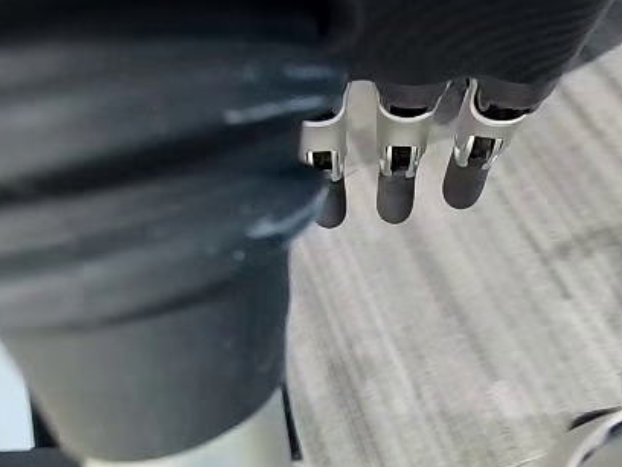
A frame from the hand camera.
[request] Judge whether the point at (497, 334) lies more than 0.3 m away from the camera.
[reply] Yes
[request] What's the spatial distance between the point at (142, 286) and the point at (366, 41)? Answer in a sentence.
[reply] I'd say 0.044 m.
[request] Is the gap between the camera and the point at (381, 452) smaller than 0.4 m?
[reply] No
